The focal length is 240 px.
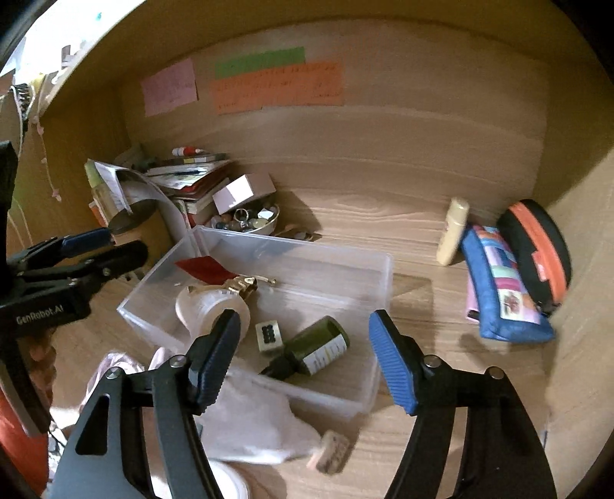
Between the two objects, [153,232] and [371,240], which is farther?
[371,240]

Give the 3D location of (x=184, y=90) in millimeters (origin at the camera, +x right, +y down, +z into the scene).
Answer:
(-207, -285, 299)

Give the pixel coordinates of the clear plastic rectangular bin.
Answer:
[384,269]

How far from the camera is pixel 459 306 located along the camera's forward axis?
0.840ft

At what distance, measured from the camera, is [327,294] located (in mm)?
296

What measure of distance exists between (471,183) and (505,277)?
150 millimetres

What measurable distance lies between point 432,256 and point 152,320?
0.402m

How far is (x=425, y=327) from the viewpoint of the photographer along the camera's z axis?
0.242 meters

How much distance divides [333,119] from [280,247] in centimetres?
18.9

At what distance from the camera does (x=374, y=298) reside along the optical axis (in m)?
0.281

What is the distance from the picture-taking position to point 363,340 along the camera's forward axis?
241 mm

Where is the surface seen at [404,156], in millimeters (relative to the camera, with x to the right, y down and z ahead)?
(140, -137, 288)

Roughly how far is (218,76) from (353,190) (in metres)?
0.284

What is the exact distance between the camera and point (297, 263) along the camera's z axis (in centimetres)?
28.4

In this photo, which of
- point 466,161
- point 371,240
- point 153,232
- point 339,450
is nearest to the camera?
point 339,450

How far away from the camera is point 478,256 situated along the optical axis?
0.240m

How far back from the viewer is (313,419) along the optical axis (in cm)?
17.8

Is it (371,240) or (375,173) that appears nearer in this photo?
(375,173)
